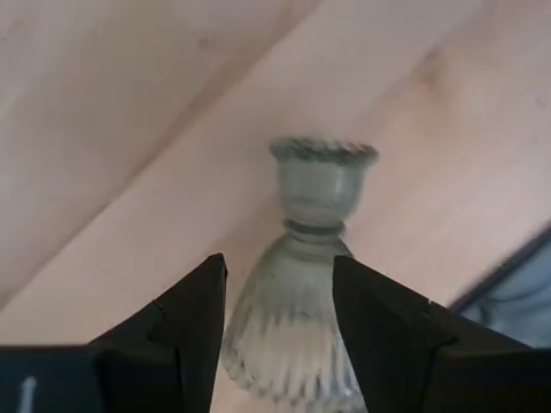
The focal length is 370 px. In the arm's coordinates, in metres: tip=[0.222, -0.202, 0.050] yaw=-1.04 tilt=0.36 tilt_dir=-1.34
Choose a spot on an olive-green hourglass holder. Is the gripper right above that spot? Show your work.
Olive-green hourglass holder: pixel (302, 286)
Going straight down, the gripper lands at: (228, 202)
Error right in the picture ~ 0.013 m
Error up in the picture ~ -0.016 m
Picture right, in the arm's axes = (cos(yaw), sin(yaw)) = (cos(-1.04), sin(-1.04)) = (0.506, -0.862)
Picture up, in the arm's axes = (-sin(yaw), cos(yaw)) = (0.862, 0.506)
Move = error right * picture right + error up * picture up = 0.013 * (0.506, -0.862) + (-0.016) * (0.862, 0.506) = (-0.007, -0.019) m
New position = tip + move = (0.222, -0.202) + (-0.007, -0.019) = (0.215, -0.221) m
Distance to move = sqrt((-0.007)**2 + (-0.019)**2) = 0.02025 m
Lined up (within 0.02 m)? 0.02025 >= 0.02, so no
